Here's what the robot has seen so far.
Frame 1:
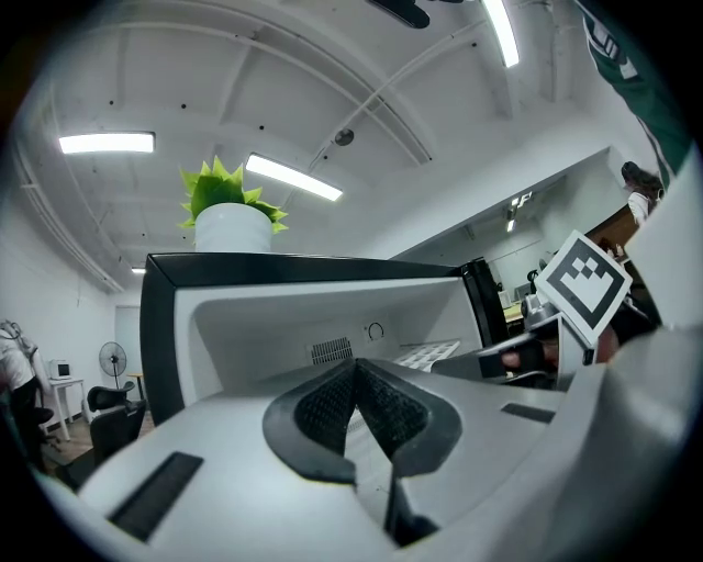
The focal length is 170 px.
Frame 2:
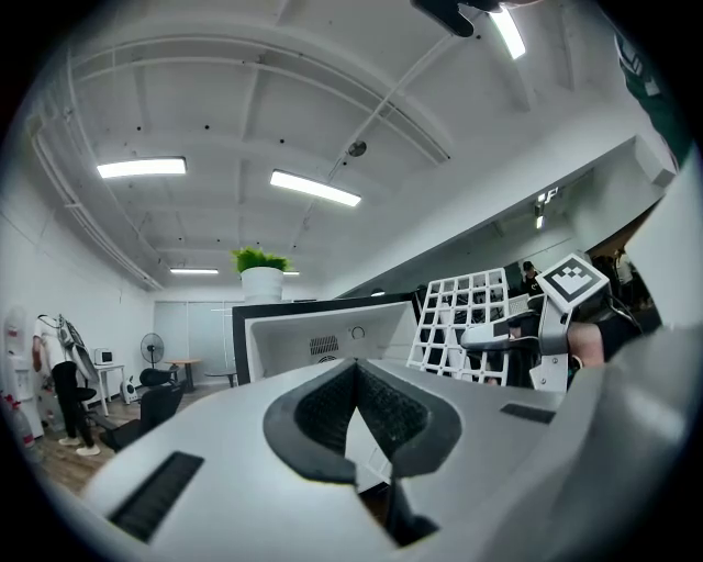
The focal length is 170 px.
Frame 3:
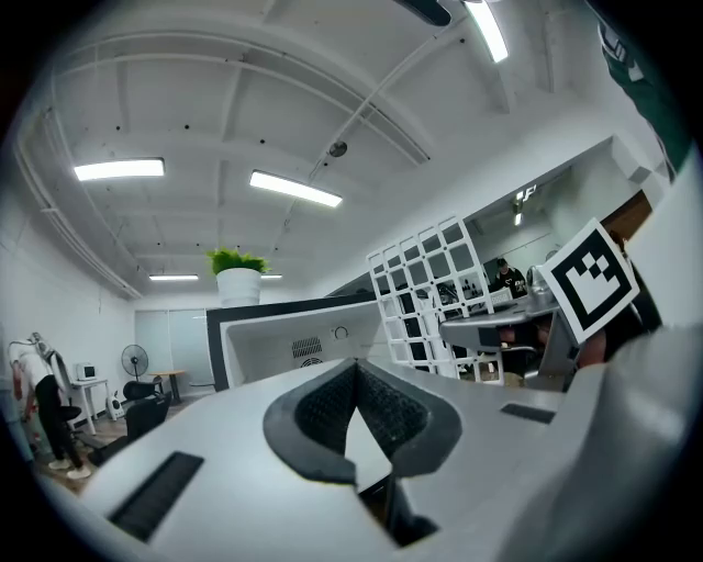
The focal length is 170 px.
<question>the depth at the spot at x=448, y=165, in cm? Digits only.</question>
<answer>213.3</answer>
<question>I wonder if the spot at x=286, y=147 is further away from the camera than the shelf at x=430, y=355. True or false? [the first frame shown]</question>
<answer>true</answer>
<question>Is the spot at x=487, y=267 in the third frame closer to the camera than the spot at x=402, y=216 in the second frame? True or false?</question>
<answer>false</answer>
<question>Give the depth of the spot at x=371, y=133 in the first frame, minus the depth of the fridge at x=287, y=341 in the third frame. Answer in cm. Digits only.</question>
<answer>156.6</answer>
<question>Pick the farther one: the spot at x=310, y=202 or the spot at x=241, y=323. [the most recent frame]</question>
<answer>spot at x=310, y=202</answer>
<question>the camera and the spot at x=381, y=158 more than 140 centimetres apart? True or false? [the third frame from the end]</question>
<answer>true</answer>
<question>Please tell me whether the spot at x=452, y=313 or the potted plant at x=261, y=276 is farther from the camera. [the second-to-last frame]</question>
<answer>potted plant at x=261, y=276</answer>
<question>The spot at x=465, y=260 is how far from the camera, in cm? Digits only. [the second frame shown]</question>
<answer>473.7</answer>
